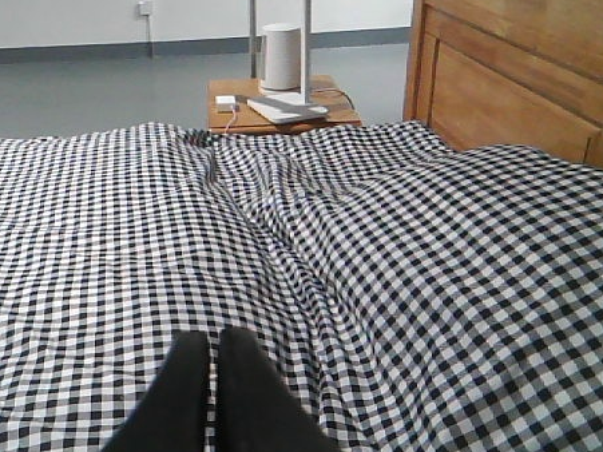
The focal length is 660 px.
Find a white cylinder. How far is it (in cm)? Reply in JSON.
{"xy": [281, 38], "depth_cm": 192.0}
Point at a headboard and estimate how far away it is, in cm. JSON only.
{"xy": [524, 42], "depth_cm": 106.7}
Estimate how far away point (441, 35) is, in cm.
139.6
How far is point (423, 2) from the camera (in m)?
1.473
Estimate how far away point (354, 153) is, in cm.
140.1
